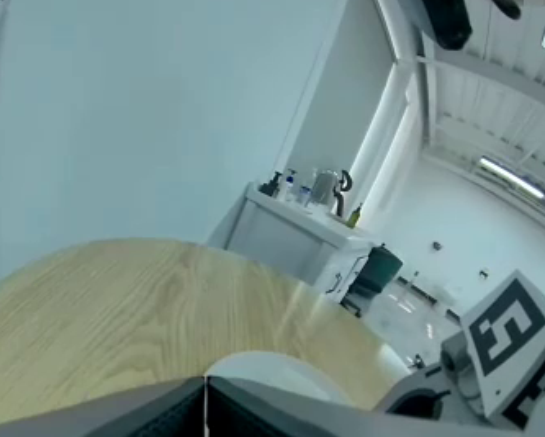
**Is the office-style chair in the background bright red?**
No, it's dark green.

**Between the spot at column 184, row 298 and the spot at column 90, row 79, how much farther out is the latter?**
About 0.187 m

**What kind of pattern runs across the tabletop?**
Light wood grain

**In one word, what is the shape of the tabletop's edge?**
Curved

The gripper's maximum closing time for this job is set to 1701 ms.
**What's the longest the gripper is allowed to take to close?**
1701 ms

**Tell me the distance from the viewpoint to the spot at column 226, row 118.**
About 0.908 m

